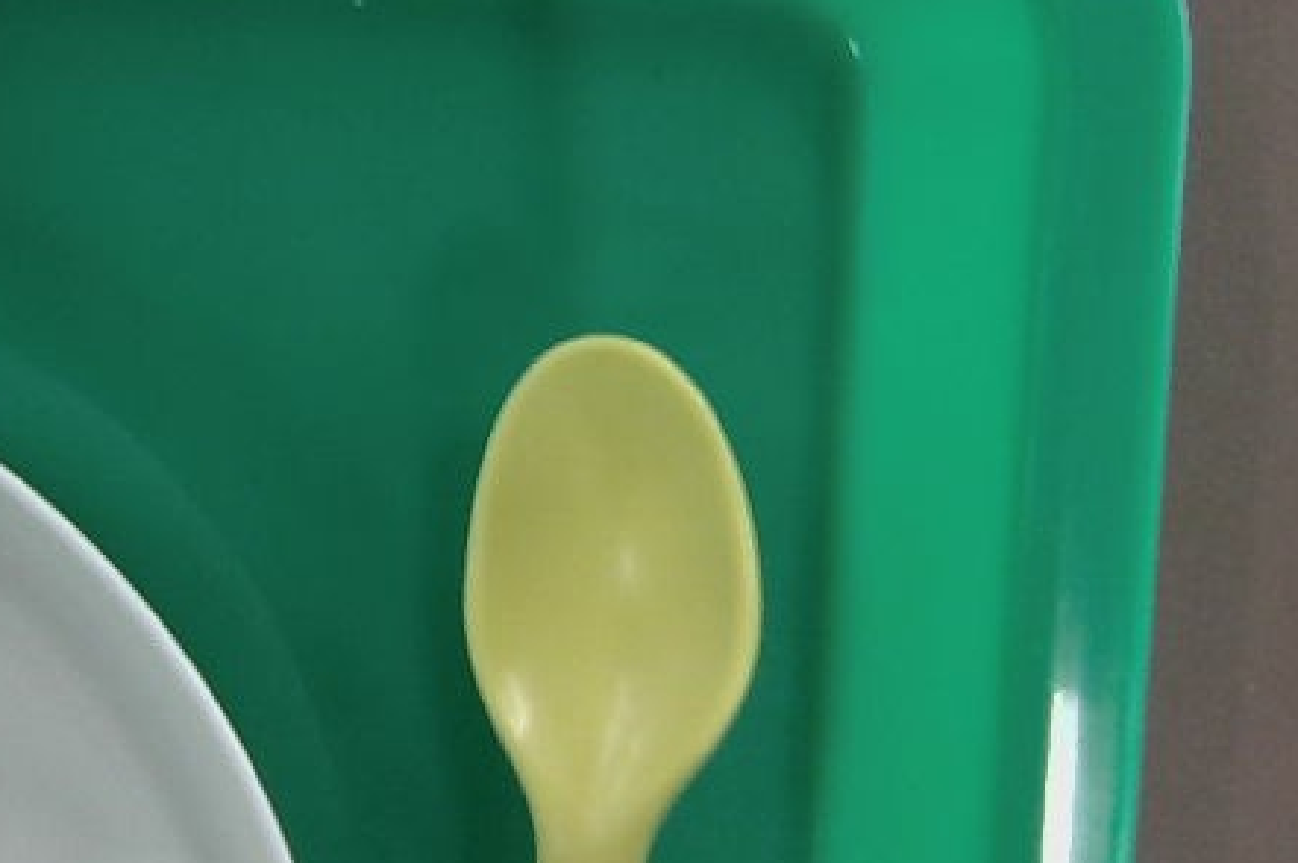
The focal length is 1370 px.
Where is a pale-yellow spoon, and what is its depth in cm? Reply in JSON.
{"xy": [612, 559], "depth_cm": 15.3}
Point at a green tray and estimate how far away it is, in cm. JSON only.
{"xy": [174, 60], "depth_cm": 16.3}
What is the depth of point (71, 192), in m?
0.163
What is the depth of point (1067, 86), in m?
0.143
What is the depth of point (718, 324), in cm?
17.0
